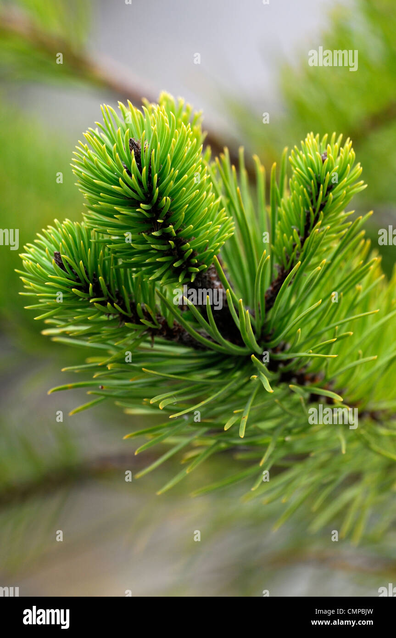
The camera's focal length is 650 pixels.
What distance is the conifer sprig at (x=152, y=191) from the camera at?
1) 18.5 cm 2) 10.4 cm 3) 32.8 cm 4) 5.9 cm
Answer: 1) 18.5 cm
Estimate depth: the spot at (x=164, y=259).
1) 19.6 cm 2) 12.0 cm 3) 32.1 cm 4) 7.3 cm
Answer: 1) 19.6 cm
Along the viewing direction, how far away is the spot at (x=197, y=188)?
1) 19.0 cm 2) 39.8 cm 3) 4.3 cm 4) 9.1 cm
Answer: 1) 19.0 cm
Check whether the spot at (x=153, y=162) lies at a greater depth than the spot at (x=354, y=306).
1) No 2) Yes
Answer: 1) No
Based on this photo, what's the distance between the conifer sprig at (x=152, y=191) and the spot at (x=197, y=188)?
Answer: 1.4 cm.
The spot at (x=164, y=259) is how far from the spot at (x=153, y=162)?
1) 13.3 cm 2) 3.0 cm 3) 6.3 cm
Answer: 2) 3.0 cm
